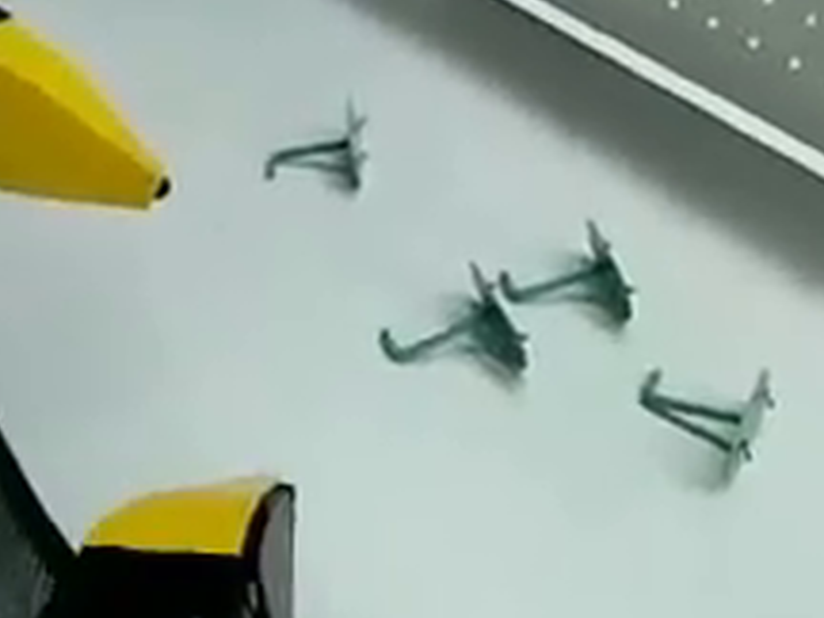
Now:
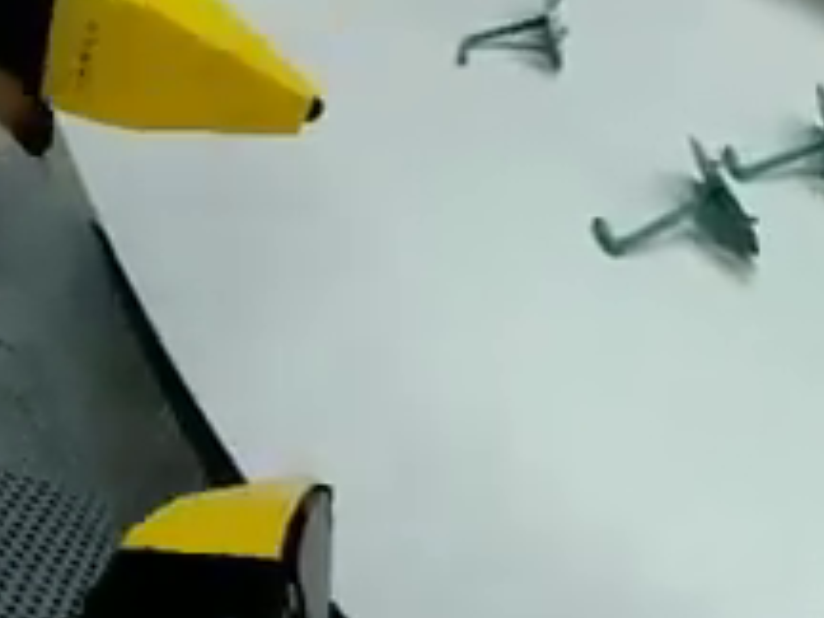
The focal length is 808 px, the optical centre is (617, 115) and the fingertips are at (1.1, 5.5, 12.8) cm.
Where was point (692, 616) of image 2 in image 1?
out of view
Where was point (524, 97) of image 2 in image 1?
[324, 214]
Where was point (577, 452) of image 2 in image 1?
[361, 535]
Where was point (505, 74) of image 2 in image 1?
[308, 191]
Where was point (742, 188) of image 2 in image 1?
[515, 309]
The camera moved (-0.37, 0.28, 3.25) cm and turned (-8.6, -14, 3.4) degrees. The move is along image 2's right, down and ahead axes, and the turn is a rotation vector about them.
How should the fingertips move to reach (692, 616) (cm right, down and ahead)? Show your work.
Same point in image 1: out of view, so can't triangulate
Estimated depth ≈ 16.4 cm
Right of the camera ≈ 1.8 cm
Down from the camera ≈ 11.9 cm
Offset = (right, down, depth) − fingertips = (1.8, 11.9, 16.4) − (1.1, 5.5, 12.8) = (0.7, 6.4, 3.6) cm
Would closing now pinch that exact spot? no
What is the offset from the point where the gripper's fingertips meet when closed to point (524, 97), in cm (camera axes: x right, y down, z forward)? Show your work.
Same point in image 1: (324, 214)
Lens distortion: too large to triangulate
Estimated depth ≈ 30.6 cm
Right of the camera = (x − centre x) × depth ÷ focal length = (524 − 617) × 30.6 ÷ 808 = -3.5 cm
Down from the camera = (y − centre y) × depth ÷ focal length = (97 − 115) × 30.6 ÷ 808 = -0.7 cm
Offset = (right, down, depth) − fingertips = (-3.5, -0.7, 30.6) − (1.1, 5.5, 12.8) = (-4.6, -6.2, 17.8) cm
Would closing now pinch that exact spot? no
